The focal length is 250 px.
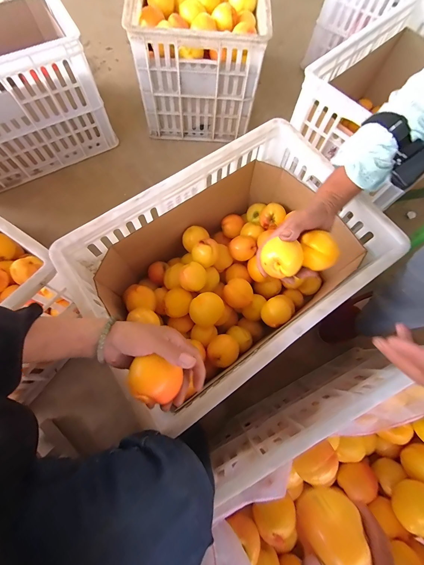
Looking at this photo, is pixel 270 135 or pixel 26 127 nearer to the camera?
pixel 270 135

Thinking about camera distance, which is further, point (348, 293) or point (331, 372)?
point (331, 372)

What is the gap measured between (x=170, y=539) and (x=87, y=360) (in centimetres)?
52.8

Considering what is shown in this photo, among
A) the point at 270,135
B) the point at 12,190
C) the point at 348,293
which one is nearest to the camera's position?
the point at 348,293

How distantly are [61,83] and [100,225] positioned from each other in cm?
47.7

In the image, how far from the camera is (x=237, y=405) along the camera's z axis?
627 millimetres

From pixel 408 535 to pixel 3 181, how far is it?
1.240 metres

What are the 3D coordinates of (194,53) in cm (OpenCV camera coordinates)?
(-4.4, -57.0, 62.2)

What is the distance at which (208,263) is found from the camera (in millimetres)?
550

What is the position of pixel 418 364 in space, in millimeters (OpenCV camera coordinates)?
(206, 82, 250)

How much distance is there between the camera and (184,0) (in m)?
0.676

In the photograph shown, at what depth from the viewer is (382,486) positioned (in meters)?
0.440

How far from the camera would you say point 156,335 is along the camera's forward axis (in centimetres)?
28.9

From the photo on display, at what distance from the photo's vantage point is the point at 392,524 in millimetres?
405

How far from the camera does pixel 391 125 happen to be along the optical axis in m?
0.354

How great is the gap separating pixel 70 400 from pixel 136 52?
863mm

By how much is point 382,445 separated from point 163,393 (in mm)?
476

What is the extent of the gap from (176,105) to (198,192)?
424 mm

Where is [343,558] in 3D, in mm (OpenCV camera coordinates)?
(111, 233, 211)

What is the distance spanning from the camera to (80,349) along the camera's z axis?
28.5 centimetres

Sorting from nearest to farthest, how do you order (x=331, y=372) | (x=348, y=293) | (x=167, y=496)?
(x=167, y=496) → (x=348, y=293) → (x=331, y=372)

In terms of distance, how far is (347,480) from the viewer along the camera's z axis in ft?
1.458

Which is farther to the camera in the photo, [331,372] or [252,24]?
[252,24]
